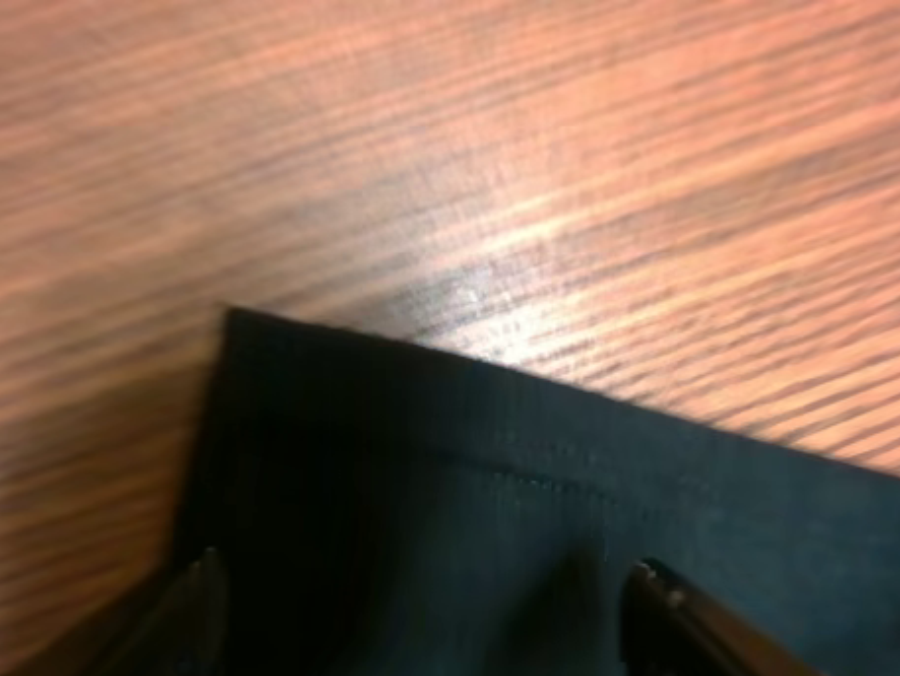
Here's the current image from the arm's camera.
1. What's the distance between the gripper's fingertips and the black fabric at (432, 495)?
0.7 inches
